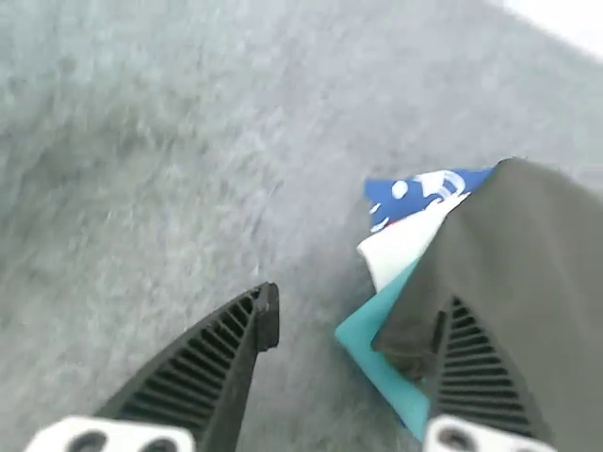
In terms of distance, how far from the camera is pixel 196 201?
0.930 feet

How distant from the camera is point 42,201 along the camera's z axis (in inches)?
9.98

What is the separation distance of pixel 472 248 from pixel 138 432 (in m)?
0.21

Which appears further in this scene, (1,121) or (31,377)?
(1,121)

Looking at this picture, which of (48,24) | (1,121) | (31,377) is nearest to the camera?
(31,377)

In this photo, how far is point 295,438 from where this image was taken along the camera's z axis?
0.25 meters

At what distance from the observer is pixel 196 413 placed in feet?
0.27

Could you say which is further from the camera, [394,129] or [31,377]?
[394,129]

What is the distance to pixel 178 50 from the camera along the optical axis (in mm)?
318

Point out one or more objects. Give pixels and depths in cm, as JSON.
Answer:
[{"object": "teal shirt", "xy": [364, 342], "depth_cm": 25.9}, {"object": "dark shirt", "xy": [514, 253], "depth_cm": 23.5}]

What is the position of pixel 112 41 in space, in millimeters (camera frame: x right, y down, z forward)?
(-141, -131, 303)

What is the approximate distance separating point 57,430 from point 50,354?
0.19 m

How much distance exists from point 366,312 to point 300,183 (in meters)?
0.11

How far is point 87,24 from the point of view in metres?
0.30

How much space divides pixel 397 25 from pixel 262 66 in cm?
14.8

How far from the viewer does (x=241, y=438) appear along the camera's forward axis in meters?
0.24

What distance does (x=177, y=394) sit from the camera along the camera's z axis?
0.282ft

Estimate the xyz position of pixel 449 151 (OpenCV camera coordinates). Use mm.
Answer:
(120, -65, 369)
